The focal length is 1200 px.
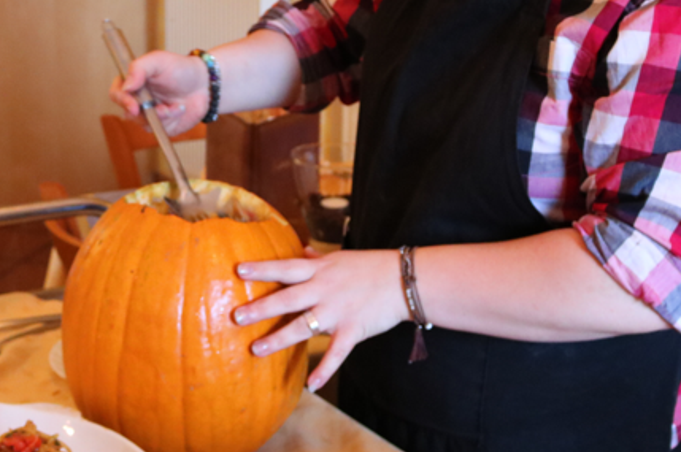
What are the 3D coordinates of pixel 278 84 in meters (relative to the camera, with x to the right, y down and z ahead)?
(-0.07, -0.17, 1.43)

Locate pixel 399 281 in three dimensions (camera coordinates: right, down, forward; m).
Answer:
(0.05, 0.05, 1.05)

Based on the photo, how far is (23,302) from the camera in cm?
147

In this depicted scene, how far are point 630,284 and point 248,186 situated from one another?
1.23 metres

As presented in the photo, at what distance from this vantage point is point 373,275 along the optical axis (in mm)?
1040

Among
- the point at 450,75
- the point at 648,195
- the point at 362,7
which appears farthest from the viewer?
the point at 362,7

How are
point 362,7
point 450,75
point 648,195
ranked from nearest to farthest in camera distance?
point 648,195 < point 450,75 < point 362,7

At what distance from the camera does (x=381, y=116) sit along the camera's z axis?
1245 millimetres

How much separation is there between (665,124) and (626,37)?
0.08m

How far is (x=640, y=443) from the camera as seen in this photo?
1238 mm

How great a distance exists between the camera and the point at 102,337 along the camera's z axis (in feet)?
3.50

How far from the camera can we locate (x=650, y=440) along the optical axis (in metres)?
1.24

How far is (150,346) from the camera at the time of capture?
1.04 m

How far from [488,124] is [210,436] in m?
0.38

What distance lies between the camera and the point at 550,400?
1.19 meters

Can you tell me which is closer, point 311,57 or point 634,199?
point 634,199

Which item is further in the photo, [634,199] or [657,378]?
[657,378]

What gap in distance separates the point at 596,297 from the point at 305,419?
13.0 inches

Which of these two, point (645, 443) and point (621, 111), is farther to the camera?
point (645, 443)

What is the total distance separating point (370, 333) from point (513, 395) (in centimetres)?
21

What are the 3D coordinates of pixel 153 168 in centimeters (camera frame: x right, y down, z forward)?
(-78, -24, 495)

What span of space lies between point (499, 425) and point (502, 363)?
7 centimetres

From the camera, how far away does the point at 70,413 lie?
107 cm
